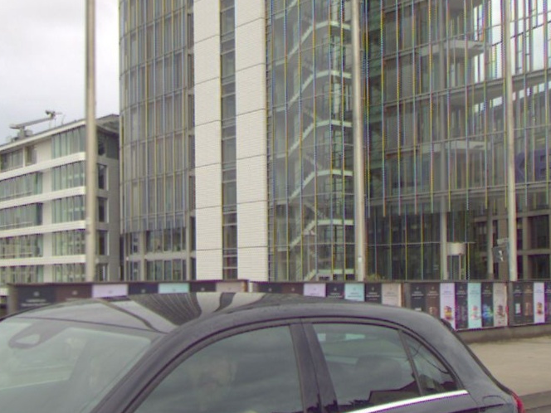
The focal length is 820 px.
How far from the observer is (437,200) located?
65.8 m

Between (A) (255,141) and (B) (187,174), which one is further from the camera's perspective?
(B) (187,174)

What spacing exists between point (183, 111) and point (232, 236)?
40.3 feet

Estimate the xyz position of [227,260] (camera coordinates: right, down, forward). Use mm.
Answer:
(-4208, 4578, 72394)

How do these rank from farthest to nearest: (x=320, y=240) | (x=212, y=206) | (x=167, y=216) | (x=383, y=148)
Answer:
(x=167, y=216)
(x=212, y=206)
(x=383, y=148)
(x=320, y=240)

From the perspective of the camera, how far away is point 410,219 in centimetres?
6664

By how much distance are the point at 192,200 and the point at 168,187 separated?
3415mm

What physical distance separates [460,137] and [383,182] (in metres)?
6.91

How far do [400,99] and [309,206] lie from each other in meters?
11.0

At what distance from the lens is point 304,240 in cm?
6598

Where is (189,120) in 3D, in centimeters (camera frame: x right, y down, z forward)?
(-803, -765, 7639)

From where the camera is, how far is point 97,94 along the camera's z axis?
10.1 meters

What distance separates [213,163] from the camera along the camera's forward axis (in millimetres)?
72946

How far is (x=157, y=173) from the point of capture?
3113 inches

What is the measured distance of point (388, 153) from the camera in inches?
2667

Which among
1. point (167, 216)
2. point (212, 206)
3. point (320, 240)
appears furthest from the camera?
point (167, 216)

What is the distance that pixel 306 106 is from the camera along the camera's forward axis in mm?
68236

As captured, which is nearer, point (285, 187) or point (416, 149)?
point (416, 149)

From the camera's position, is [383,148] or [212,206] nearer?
[383,148]

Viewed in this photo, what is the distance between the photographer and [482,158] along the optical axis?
2640 inches

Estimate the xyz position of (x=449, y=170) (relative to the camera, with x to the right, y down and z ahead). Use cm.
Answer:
(1283, -250, 6396)

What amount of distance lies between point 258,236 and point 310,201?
5143mm

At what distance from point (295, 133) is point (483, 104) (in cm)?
1493
